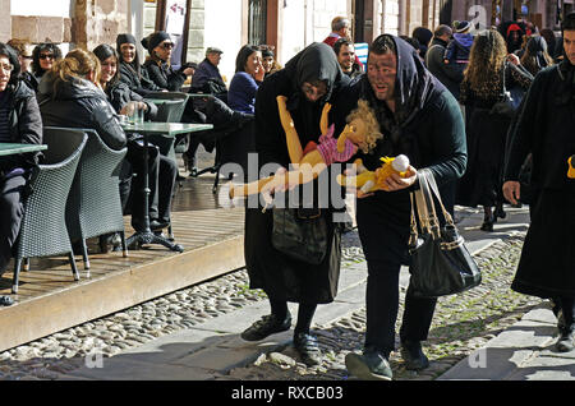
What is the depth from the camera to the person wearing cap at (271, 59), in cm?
1223.4
